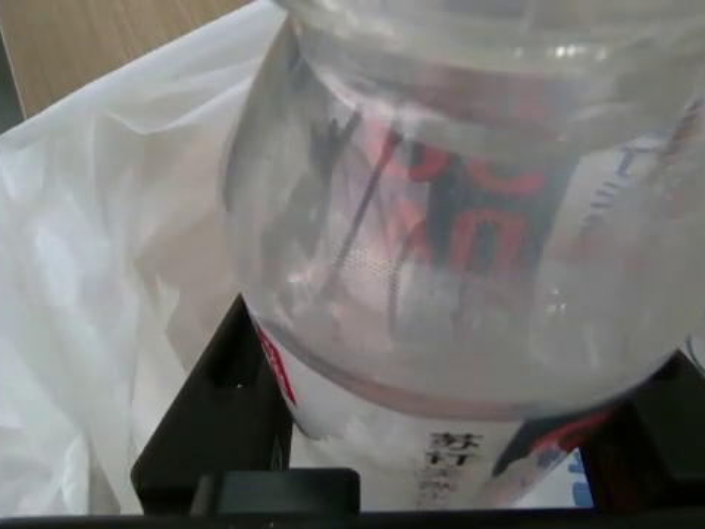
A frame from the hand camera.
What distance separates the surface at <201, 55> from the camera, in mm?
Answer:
Looks like 134 millimetres.
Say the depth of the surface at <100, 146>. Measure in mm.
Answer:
About 134 millimetres from the camera.
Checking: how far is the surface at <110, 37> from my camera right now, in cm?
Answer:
It's roughly 31.0 centimetres from the lens.
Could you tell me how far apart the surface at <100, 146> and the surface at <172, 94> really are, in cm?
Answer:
That's roughly 2.4 centimetres.
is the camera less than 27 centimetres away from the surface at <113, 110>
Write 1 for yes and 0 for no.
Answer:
1
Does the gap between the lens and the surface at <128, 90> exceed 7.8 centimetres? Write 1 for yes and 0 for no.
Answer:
1
